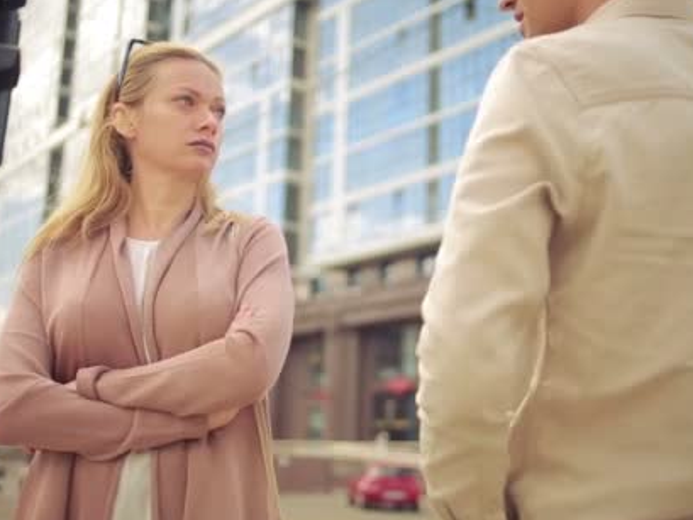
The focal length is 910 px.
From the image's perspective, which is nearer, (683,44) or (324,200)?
(683,44)

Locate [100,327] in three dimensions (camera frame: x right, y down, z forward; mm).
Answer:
(-475, 131, 1752)

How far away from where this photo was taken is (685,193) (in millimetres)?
1056

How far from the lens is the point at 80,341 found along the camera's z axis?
1.76 meters

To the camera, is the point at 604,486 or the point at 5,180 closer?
the point at 604,486

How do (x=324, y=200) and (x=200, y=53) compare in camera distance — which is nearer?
(x=200, y=53)

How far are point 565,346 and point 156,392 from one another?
84 centimetres

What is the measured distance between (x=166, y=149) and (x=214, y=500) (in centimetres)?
74

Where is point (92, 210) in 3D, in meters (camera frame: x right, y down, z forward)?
(-0.55, -0.11, 1.95)

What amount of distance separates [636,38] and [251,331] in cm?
87

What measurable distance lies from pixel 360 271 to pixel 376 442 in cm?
637

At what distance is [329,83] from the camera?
34.5 meters

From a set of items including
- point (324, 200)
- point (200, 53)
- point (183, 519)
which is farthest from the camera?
point (324, 200)

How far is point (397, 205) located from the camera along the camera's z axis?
31222mm

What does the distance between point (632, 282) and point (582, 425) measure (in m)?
0.17

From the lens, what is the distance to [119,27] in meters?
5.11

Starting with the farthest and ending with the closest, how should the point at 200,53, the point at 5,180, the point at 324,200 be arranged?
the point at 324,200
the point at 5,180
the point at 200,53

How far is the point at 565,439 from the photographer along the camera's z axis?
1.05 m

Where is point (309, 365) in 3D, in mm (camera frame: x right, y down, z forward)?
(-1433, 4032, 34909)

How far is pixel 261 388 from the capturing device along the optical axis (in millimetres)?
1701

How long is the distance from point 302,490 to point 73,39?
23385 millimetres

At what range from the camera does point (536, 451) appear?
3.50ft

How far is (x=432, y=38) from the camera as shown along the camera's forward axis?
99.5 ft
